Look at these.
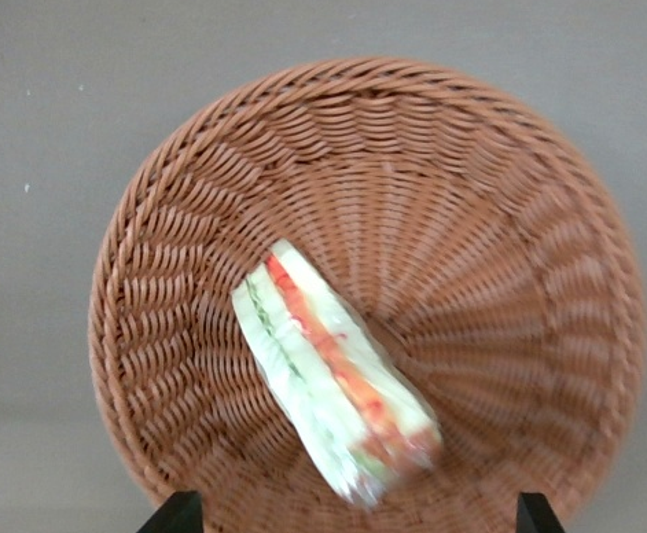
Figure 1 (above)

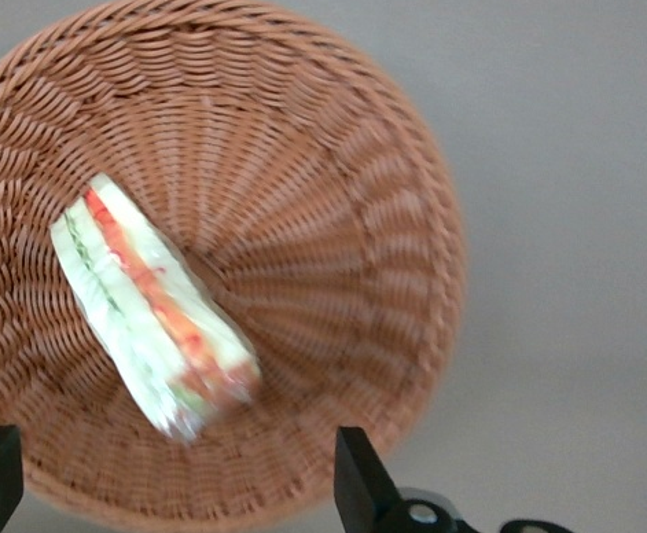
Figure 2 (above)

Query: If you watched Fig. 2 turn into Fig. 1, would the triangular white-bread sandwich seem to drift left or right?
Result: Right
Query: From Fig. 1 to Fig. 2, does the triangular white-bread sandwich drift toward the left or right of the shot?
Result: Left
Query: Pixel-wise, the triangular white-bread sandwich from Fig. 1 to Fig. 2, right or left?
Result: Left
